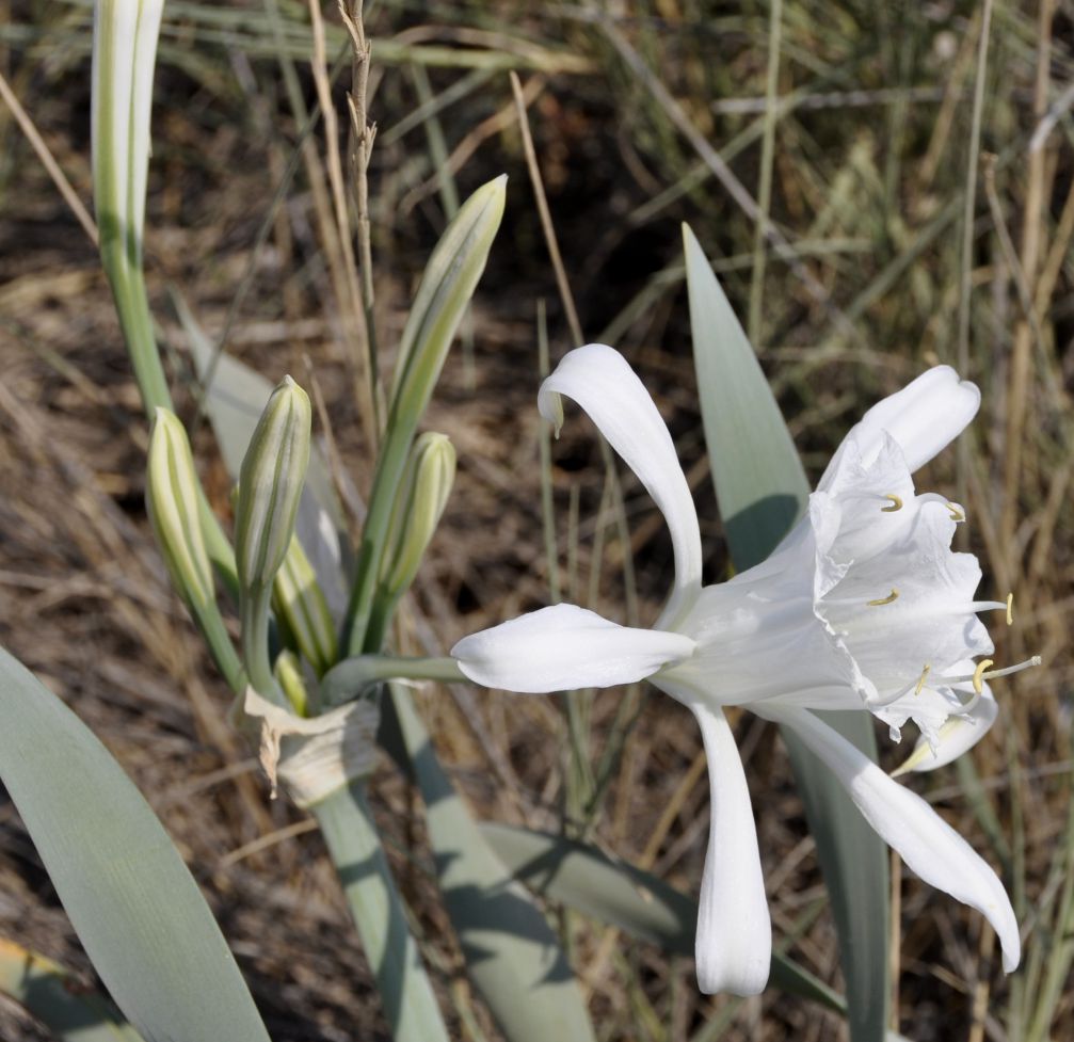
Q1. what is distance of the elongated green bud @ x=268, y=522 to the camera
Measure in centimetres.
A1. 25.0

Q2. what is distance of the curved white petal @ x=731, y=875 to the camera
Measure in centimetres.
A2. 25.0

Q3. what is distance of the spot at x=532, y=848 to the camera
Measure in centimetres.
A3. 31.8

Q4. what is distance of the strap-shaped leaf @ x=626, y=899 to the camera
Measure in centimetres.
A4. 31.4

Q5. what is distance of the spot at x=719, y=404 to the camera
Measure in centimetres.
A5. 29.4

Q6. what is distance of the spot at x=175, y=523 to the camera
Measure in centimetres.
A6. 26.1

